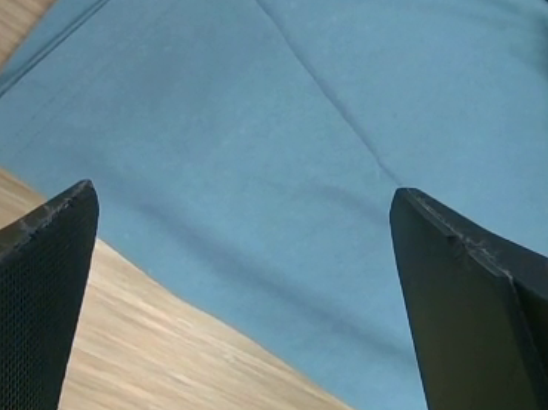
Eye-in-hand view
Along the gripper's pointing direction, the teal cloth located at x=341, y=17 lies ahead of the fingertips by 6.8 inches.
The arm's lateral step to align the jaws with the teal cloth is 1.9 inches right.
